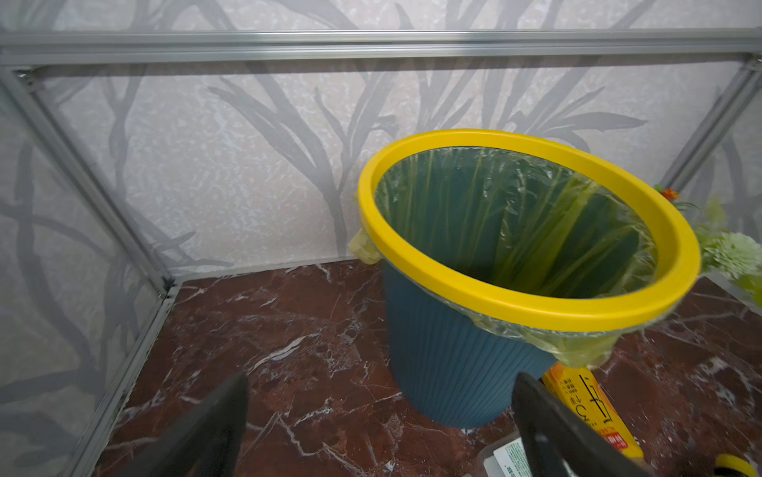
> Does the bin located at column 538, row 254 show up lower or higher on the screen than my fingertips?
higher
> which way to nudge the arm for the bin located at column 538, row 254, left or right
right
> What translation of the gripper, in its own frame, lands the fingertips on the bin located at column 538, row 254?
right: 21.7cm, down: 9.1cm, forward: 24.7cm
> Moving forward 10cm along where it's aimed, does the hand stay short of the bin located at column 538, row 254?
yes
